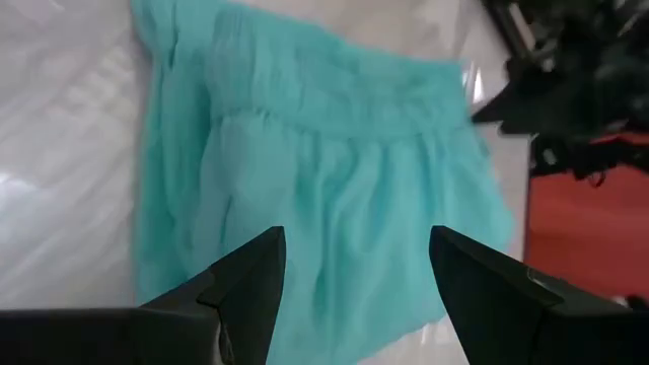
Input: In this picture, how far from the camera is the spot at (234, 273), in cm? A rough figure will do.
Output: 7 centimetres
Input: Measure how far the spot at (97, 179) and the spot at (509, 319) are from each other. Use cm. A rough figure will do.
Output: 17 centimetres
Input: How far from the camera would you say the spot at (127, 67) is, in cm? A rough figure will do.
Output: 17 centimetres
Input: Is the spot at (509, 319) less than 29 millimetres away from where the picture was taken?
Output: No
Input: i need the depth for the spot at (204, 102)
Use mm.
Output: 188 millimetres
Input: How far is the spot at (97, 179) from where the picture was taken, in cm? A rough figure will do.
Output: 15 centimetres
